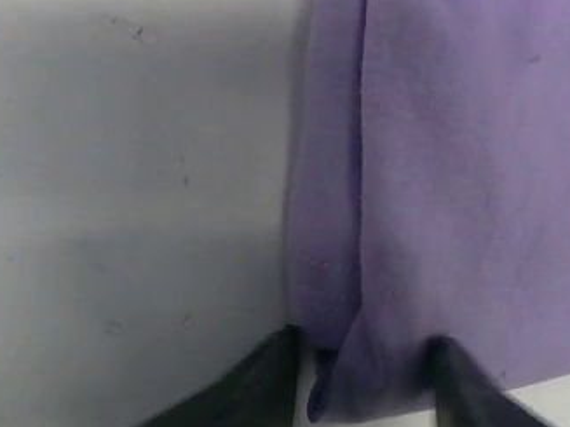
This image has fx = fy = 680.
camera range to pixel <335, 368> (inches) = 5.9
viewer distance to pixel <190, 182> (inches) = 5.4
depth of pixel <504, 4> (inches) = 5.6
pixel <154, 272> camera range (inches) = 5.4
measured depth of pixel <443, 253> (inches) = 5.8
camera-to-pixel <176, 227> distance (inches) = 5.4
range to pixel <288, 424> (inches) = 5.6
